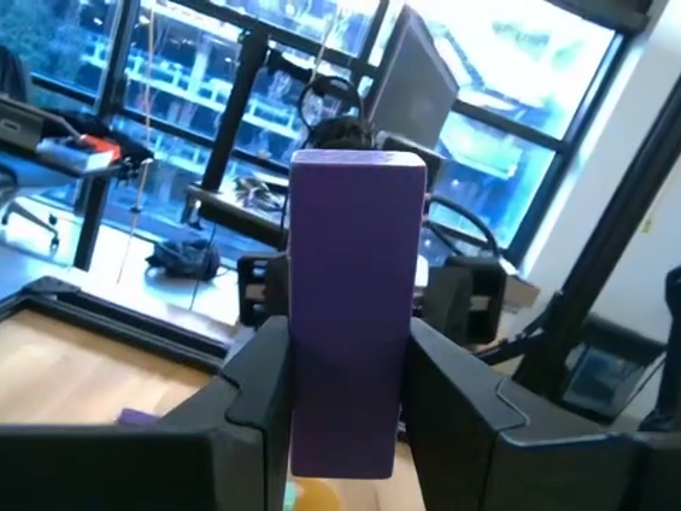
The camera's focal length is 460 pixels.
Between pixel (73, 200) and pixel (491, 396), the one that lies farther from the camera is pixel (73, 200).
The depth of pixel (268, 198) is 127 cm.
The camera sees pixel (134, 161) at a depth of 226 cm.
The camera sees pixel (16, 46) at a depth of 312 cm.
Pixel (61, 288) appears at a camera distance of 69 cm.
